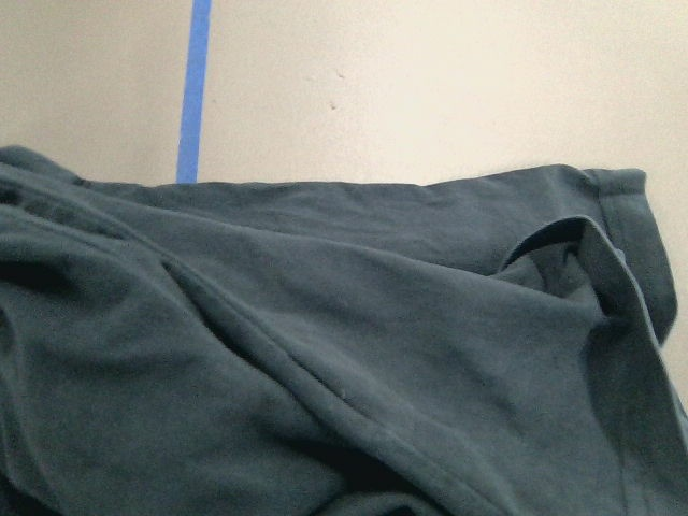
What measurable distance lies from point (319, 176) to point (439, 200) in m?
0.064

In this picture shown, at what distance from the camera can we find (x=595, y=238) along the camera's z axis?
0.242 metres

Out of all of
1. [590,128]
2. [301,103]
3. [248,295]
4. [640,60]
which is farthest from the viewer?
[640,60]

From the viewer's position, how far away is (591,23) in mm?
325

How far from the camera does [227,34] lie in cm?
28.0

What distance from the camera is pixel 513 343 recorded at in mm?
233

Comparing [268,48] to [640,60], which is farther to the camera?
[640,60]

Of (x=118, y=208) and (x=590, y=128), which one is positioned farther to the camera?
(x=590, y=128)

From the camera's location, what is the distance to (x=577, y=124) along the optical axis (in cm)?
29.5

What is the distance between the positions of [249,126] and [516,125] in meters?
0.152

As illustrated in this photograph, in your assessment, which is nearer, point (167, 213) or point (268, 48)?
point (167, 213)

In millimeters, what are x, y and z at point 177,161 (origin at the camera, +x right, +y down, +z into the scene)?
(-84, -48, 250)

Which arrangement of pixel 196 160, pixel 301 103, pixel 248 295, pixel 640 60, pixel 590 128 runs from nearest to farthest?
pixel 248 295
pixel 196 160
pixel 301 103
pixel 590 128
pixel 640 60

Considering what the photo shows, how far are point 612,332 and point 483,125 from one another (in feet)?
0.429

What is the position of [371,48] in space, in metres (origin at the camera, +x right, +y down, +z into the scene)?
(0.015, -0.122, 0.291)

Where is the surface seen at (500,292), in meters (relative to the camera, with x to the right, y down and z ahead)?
(0.074, 0.017, 0.236)

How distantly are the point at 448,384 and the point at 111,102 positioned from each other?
0.219 metres

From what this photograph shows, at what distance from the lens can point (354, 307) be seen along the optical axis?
23.3 centimetres

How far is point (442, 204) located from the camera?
26.3cm

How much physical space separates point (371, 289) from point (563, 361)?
0.321 ft

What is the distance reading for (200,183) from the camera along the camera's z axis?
0.810 ft

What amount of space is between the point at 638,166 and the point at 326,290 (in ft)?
0.662

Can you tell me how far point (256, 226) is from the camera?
25.1cm
